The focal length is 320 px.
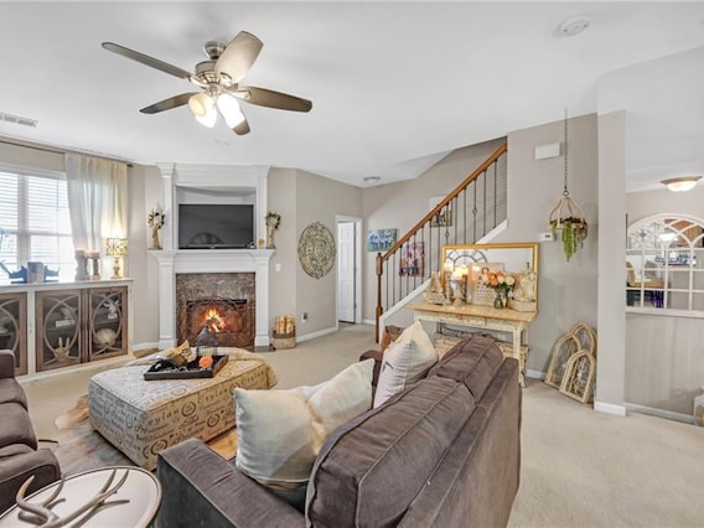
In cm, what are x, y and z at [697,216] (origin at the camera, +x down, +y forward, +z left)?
(-48, 341, -347)

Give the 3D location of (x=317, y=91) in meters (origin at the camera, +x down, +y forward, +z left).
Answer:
(-1.41, 2.59, 0.29)

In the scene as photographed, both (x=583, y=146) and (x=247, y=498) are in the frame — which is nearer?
(x=247, y=498)

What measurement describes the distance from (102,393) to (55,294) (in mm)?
1996

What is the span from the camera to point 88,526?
78 cm

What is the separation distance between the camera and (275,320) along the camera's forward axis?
478 centimetres

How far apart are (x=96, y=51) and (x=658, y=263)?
542 centimetres

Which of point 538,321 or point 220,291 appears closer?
point 538,321

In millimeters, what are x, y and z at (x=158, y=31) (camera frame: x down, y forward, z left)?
(-1400, 1857, 1173)

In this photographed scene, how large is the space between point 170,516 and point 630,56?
3.64 m

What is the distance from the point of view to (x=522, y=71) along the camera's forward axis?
241 centimetres

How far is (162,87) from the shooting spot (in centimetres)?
245

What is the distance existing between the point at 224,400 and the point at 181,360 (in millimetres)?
497

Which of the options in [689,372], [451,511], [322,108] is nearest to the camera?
[451,511]

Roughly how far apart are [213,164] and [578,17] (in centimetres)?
421

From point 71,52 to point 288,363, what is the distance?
11.3ft

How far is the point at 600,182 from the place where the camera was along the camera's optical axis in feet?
9.07

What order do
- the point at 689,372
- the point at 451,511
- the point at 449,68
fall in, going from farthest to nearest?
the point at 689,372 > the point at 449,68 > the point at 451,511

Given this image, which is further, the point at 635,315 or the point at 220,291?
the point at 220,291

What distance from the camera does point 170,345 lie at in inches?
172

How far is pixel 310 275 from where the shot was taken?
5189mm

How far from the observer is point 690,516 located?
1735mm

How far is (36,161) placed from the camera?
11.4 ft
